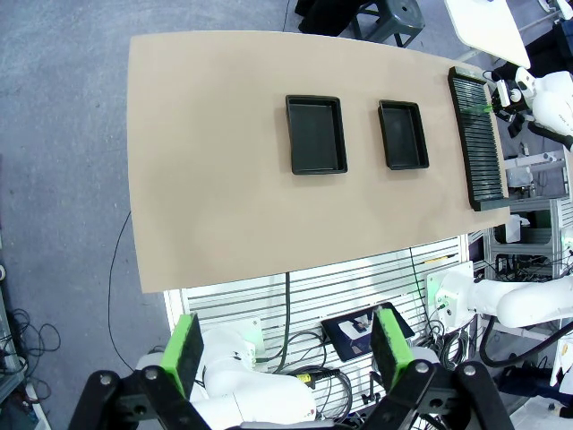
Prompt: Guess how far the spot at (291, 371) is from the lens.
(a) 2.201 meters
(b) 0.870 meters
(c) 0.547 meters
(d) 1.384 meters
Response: (b)

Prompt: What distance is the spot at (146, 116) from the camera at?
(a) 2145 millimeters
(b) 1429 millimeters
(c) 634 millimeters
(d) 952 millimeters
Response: (c)

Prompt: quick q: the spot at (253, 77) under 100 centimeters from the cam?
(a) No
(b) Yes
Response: (b)

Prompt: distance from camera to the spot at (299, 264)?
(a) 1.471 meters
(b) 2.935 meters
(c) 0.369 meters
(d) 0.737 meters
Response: (d)

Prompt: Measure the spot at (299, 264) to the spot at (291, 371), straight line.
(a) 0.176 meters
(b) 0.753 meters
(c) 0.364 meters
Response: (c)

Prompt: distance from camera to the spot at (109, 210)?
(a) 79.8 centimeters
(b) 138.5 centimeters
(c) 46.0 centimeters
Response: (b)

